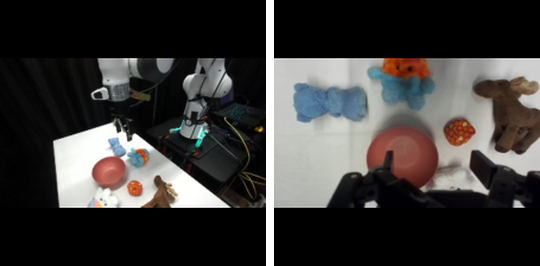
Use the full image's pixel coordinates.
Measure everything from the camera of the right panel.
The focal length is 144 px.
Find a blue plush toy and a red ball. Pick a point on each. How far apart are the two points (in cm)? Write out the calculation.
Blue plush toy: at (329, 102), depth ≈ 32.5 cm
Red ball: at (459, 132), depth ≈ 35.0 cm
Gap across the image ≈ 31.2 cm
Depth gap = 35.0 - 32.5 = 2.5 cm
Distance = √(gap across the image² + depth gap²) = √(31.2² + 2.5²) = 31.3 cm
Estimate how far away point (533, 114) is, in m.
0.331
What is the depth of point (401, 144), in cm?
40.0
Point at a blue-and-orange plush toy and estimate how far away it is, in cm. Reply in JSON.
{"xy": [403, 80], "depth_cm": 30.4}
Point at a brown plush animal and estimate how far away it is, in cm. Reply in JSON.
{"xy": [512, 115], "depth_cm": 32.7}
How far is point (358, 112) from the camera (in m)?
0.331
